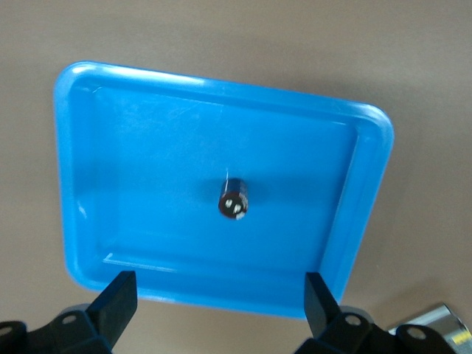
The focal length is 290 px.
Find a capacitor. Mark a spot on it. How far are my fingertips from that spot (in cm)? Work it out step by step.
Where the fingertips would meet: at (220, 288), depth: about 16.4 cm
Capacitor: at (233, 203), depth: about 28.0 cm
Forward = object depth - fingertip depth = 28.0 - 16.4 = 11.6 cm
Right of the fingertips: about 0.6 cm
Down from the fingertips: about -4.0 cm
Distance = sqrt(forward^2 + right^2 + down^2) = sqrt(11.6^2 + 0.6^2 + (-4.0)^2) = 12.3 cm
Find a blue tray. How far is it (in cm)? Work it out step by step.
Position in the image: (151, 141)
Opposite edges: (60, 171), (368, 216)
Size in the image = sqrt((368 - 60)^2 + (216 - 171)^2) = 311 px
Physical size: about 33.0 cm
Distance = focal length * physical size / size in the image = 290 * 33.0 / 311 = 30.8 cm
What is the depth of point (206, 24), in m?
0.273
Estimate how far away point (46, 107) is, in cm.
30.0
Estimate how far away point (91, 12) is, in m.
0.270
